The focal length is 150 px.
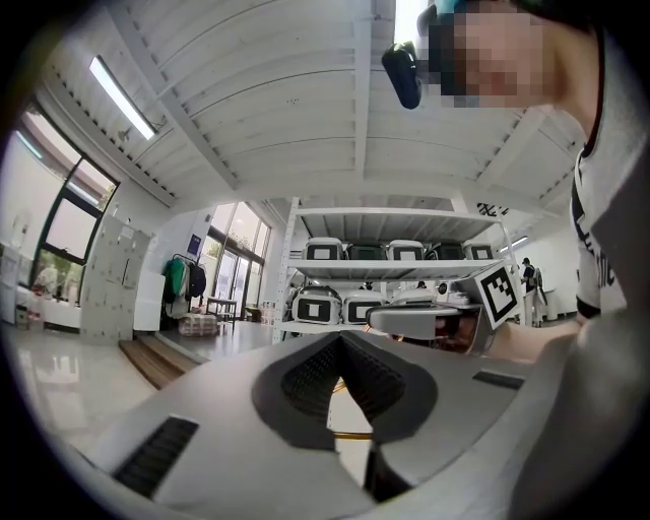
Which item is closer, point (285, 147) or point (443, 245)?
point (443, 245)

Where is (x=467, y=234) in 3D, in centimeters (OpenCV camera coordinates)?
(140.2, -25.6, 125.8)

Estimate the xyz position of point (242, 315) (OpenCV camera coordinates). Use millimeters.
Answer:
(-2621, 1672, 4023)

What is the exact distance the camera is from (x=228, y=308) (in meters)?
3.15

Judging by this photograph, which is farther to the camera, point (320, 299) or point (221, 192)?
point (221, 192)

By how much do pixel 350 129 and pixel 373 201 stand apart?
8.619ft

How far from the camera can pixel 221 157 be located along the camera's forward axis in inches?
61.75

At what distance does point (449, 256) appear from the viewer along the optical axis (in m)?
1.01

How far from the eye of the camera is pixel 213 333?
218.3 cm

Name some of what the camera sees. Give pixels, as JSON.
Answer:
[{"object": "gold hanger", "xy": [352, 436]}]

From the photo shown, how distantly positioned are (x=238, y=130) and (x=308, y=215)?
1.39 metres

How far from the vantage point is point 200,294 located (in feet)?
7.98

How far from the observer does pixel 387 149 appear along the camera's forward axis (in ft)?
5.01

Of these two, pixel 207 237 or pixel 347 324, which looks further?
pixel 207 237

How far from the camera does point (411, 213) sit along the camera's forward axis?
1070 mm

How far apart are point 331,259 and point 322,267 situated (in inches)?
5.00

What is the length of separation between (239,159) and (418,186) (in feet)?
7.87

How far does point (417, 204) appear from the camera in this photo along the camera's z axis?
3613 mm
